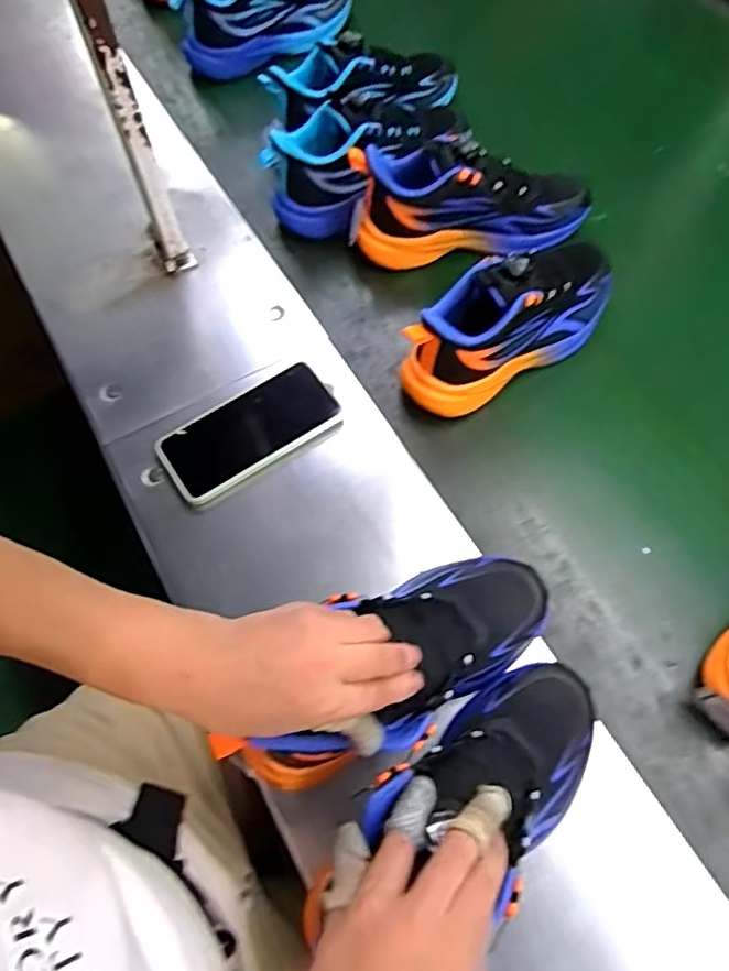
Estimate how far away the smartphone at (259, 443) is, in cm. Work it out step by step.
Opposite edges: (170, 480), (325, 385)
Real size across the view ~ 16.5 cm
Size in the image = sqrt((325 - 170)**2 + (480 - 385)**2) = 182 px
Focal length ~ 670 px
Distance from the camera = focal length * real size / size in the image = 670 * 16.5 / 182 = 60.7 cm
